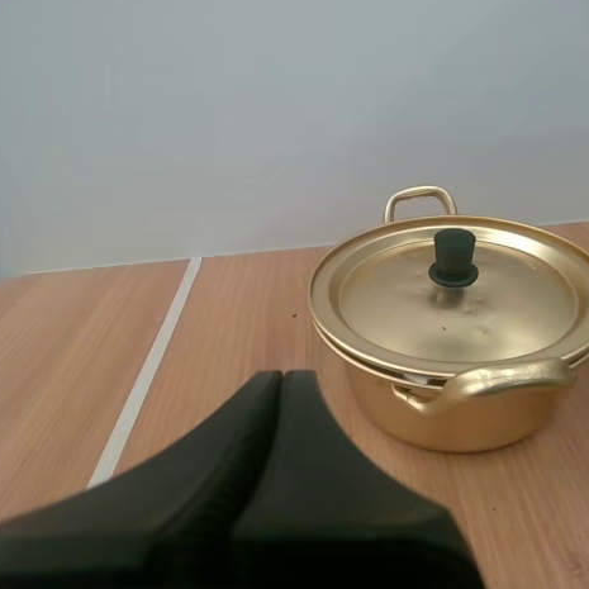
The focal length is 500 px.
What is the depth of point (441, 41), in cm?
40.1
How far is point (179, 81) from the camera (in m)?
0.41
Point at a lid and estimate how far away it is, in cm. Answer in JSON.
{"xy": [438, 297], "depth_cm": 26.7}
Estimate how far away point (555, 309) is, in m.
0.26
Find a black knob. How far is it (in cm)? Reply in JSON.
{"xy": [452, 271], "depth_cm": 27.2}
